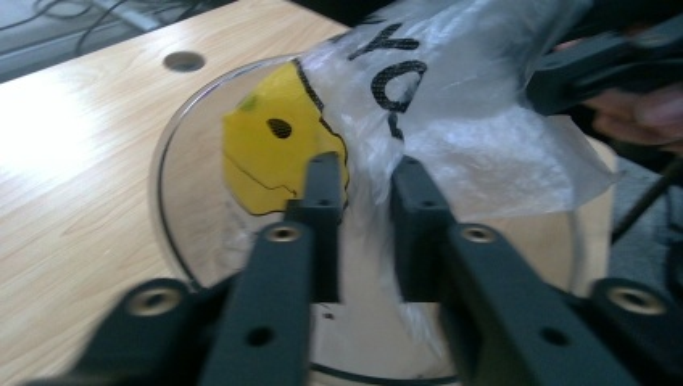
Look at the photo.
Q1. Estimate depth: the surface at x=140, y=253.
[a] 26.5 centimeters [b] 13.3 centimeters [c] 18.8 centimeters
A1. a

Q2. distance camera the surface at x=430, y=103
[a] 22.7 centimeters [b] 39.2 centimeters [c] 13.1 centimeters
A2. c

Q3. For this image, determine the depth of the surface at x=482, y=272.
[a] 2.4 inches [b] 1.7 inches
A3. a

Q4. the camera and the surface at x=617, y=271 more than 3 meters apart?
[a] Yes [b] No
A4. b

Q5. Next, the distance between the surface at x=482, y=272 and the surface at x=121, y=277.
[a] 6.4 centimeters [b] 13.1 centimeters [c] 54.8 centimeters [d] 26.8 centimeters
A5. d

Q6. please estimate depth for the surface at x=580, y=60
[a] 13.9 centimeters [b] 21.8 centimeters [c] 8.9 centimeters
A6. a

